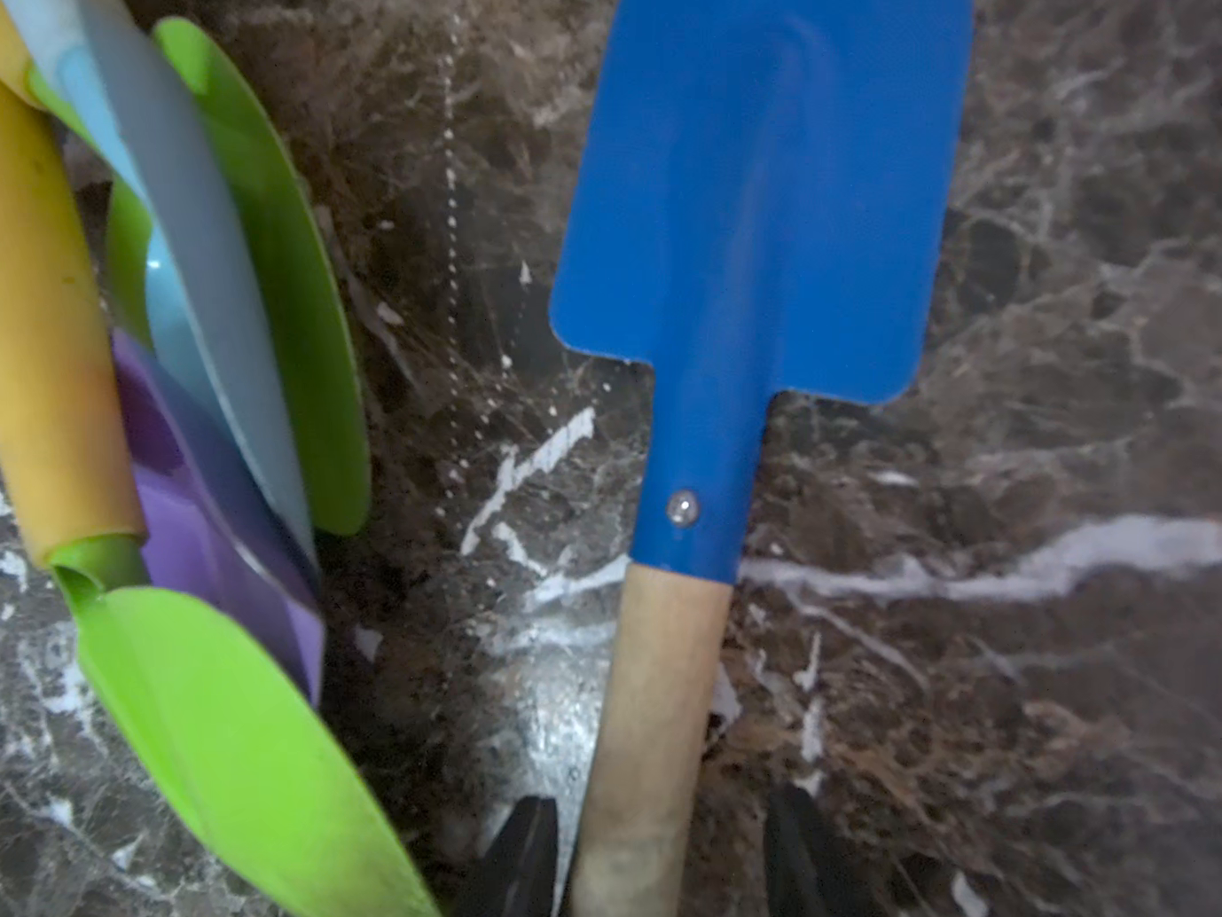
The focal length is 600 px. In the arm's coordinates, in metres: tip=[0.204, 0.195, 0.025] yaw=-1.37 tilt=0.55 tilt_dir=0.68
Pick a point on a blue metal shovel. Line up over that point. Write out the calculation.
Blue metal shovel: pixel (763, 189)
Spot straight below the gripper: (652, 831)
Error right in the image ≈ 0.017 m
Error up in the image ≈ 0.097 m
Image right, in the arm's axes = (cos(yaw), sin(yaw)) = (cos(-1.37), sin(-1.37)) = (0.199, -0.980)
Image up, in the arm's axes = (-sin(yaw), cos(yaw)) = (0.980, 0.199)
Move = error right × image right + error up × image up = 0.017 × (0.199, -0.980) + 0.097 × (0.980, 0.199) = (0.098, 0.003) m
Goal = tip + move = (0.204, 0.195) + (0.098, 0.003) = (0.302, 0.198) m
Length of the move = √(0.098² + 0.003²) = 0.098 m
Lined up before moving (within 0.02 m)? 0.098 ≥ 0.02, so no
